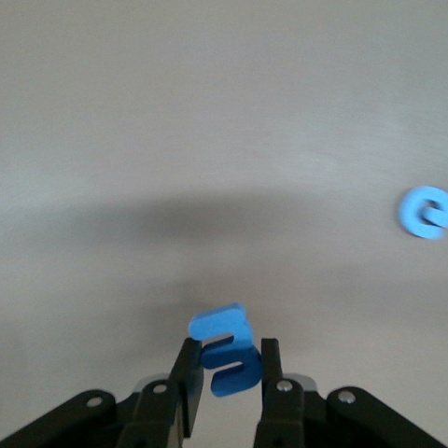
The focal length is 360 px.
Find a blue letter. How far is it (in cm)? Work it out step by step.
Location: (224, 350)
Edge pixels: (212, 310), (242, 390)
Span in the image = sqrt((242 - 212)^2 + (390 - 310)^2) = 85 px
Physical span ≈ 3.6 cm
Depth = focal length * physical span / span in the image = 360 * 3.6 / 85 = 15.2 cm
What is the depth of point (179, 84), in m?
0.227
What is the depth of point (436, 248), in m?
0.229
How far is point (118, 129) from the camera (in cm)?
23.2
